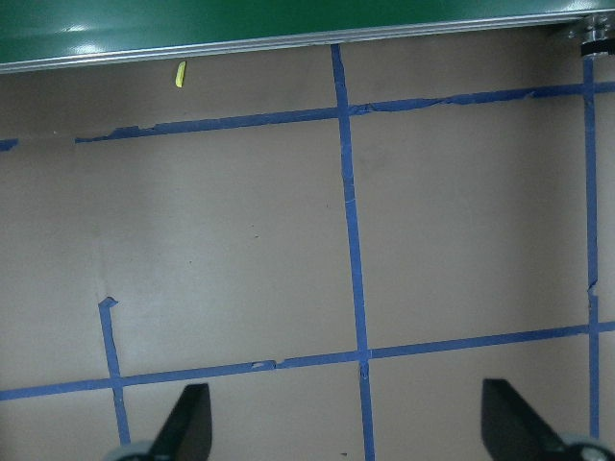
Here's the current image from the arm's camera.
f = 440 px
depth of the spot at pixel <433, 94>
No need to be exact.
0.43 m

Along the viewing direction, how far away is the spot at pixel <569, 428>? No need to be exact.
0.48 m

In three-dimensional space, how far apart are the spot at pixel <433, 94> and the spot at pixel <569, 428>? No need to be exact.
0.38 m

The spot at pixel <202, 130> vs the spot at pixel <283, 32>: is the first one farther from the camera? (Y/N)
Y

